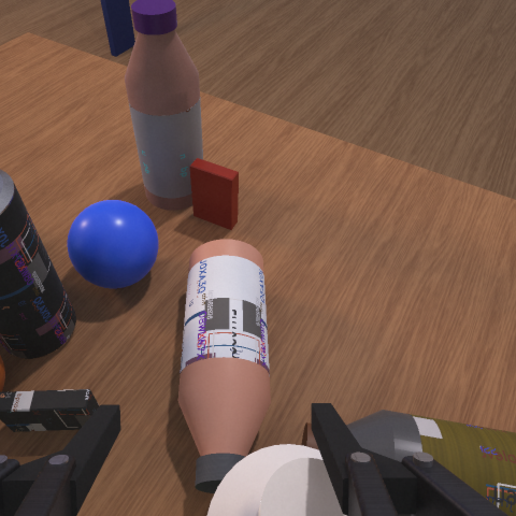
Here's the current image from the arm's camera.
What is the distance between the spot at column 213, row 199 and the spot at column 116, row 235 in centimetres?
10.0cm
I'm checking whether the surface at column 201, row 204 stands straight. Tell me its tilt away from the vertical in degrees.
0°
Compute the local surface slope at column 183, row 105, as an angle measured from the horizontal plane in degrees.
90°
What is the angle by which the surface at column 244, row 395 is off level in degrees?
37°
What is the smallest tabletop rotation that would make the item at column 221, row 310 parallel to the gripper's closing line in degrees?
89°
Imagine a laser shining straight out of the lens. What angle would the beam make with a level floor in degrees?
50°
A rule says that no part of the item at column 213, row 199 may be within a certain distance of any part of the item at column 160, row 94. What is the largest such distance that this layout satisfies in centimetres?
0.7cm
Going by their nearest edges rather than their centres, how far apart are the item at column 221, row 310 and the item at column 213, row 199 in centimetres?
6.0cm
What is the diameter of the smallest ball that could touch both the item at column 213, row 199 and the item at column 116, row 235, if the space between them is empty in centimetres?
5.1cm
